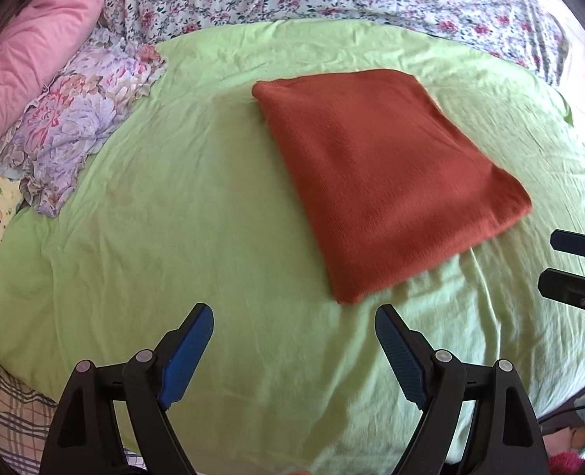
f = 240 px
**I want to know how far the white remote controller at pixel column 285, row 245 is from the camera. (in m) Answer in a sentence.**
I can't tell, because I don't see any white remote controller.

**For this image, determine the depth of the spot at column 295, row 189. (in m) Answer in a sentence.**
It's 0.227 m away.

**Camera-to-rust-red knit garment at pixel column 381, row 171 range in m? Tell me briefly.**
About 0.188 m.

**How far back from the lens is the light green sheet at pixel column 181, row 229 in m? Answer in a sentence.**
It's about 0.219 m away.

